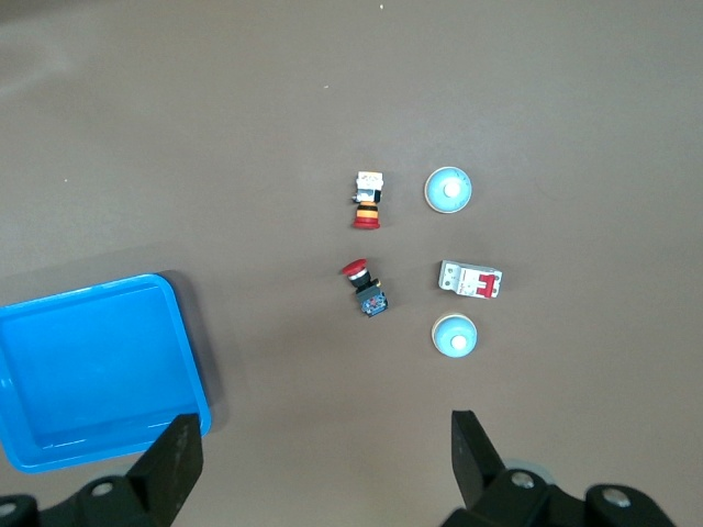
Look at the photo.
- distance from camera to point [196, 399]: 62.7 cm.
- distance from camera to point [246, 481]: 68.2 cm.
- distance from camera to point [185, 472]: 13.5 cm.
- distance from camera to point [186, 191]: 61.6 cm.
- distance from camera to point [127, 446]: 64.7 cm.
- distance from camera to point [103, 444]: 66.1 cm.
